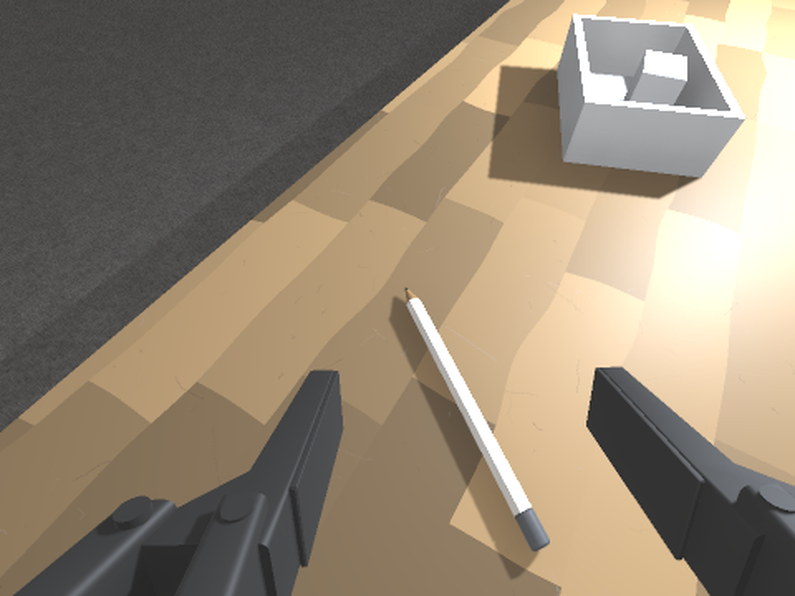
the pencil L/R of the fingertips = right
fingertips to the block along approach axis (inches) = 10
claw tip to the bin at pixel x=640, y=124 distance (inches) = 11
